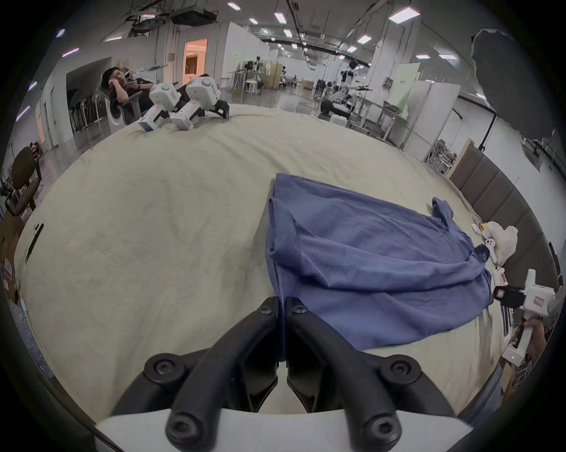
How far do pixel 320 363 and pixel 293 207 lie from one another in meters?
0.211

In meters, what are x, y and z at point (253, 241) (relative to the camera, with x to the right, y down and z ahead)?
(-0.038, 0.019, 0.213)

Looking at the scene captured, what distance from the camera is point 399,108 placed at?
2288 millimetres

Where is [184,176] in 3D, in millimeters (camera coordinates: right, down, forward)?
(-190, -96, 276)

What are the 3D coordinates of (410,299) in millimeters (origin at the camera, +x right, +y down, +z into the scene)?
(181, 104, 177)

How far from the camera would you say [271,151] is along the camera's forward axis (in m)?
0.391

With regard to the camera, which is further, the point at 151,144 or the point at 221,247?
the point at 151,144

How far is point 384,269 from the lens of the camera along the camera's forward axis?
18.8 cm

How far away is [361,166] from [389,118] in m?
4.095

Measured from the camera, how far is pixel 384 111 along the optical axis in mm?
2765

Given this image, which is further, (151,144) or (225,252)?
(151,144)

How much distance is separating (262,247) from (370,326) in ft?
0.521

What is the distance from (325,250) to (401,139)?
3.888m

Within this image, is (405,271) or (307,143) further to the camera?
(307,143)

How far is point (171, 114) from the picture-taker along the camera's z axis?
19.23 inches

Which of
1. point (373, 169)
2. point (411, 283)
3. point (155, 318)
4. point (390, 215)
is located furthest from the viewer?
point (373, 169)

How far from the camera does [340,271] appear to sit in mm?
182

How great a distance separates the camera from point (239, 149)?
370 mm

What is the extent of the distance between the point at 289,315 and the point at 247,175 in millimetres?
273

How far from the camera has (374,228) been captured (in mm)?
250

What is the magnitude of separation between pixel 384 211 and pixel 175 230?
1.203 feet

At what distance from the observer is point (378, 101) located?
363.6 centimetres

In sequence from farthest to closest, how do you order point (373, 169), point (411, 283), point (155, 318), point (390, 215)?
point (373, 169) → point (390, 215) → point (411, 283) → point (155, 318)
